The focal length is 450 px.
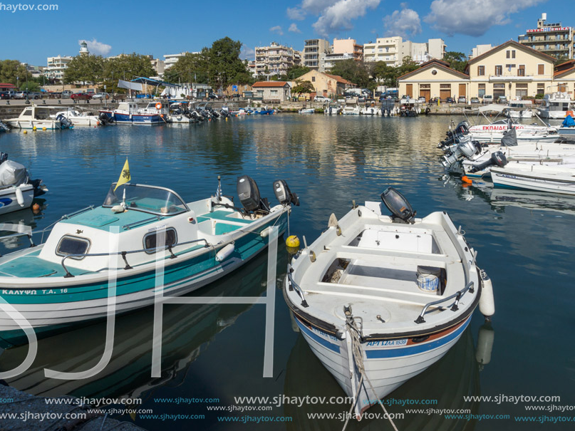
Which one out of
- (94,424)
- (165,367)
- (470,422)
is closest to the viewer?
(94,424)

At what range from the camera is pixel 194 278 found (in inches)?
365

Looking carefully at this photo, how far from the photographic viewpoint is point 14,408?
17.2 ft

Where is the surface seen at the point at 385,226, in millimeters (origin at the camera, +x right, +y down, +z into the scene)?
(2210, 242, 10225)

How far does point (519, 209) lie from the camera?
55.1 feet

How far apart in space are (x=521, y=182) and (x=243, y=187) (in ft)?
42.7

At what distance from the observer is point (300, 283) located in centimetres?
731

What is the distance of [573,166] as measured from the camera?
20.4 m

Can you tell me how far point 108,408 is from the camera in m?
6.35

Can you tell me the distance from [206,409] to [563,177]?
684 inches

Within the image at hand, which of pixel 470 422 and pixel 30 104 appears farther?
pixel 30 104

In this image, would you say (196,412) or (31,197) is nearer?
(196,412)

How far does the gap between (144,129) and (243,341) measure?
159 feet

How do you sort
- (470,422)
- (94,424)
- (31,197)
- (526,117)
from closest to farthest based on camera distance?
(94,424), (470,422), (31,197), (526,117)

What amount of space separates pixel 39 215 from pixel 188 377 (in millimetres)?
11879

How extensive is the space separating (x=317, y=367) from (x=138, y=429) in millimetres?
3084

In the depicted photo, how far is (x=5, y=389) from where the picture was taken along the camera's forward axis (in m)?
5.71

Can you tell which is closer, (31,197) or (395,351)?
(395,351)

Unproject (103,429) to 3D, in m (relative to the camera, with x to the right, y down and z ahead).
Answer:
(-1.98, 2.31, 4.82)

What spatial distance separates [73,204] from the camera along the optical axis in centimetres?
1724

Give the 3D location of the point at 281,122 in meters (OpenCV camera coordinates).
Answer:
(-0.94, -13.55, 65.22)

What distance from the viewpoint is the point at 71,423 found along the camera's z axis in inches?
192

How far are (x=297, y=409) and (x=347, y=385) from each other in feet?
3.13
